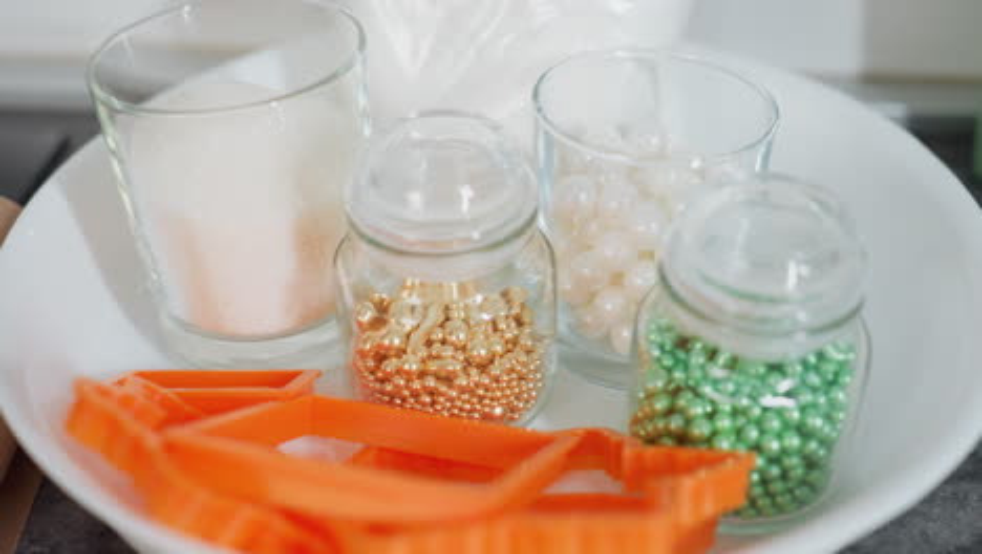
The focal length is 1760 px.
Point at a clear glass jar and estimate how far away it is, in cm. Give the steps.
Position in the image: (756, 341)
Endpoints: (752, 529), (760, 181)
Size in pixels = √((760 - 752)² + (529 - 181)²) = 348 px
True size ≈ 8.1 cm
Depth = focal length × true size / size in pixels = 1760 × 8.1 / 348 = 41.0 cm
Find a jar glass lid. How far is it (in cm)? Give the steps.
Position in the image: (769, 257)
Endpoints: (666, 246), (865, 267)
Size in pixels = √((865 - 666)² + (267 - 246)²) = 200 px
True size ≈ 4.6 cm
Depth = focal length × true size / size in pixels = 1760 × 4.6 / 200 = 40.5 cm
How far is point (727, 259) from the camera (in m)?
0.41
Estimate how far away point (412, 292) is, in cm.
44.7
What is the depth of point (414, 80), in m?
0.52
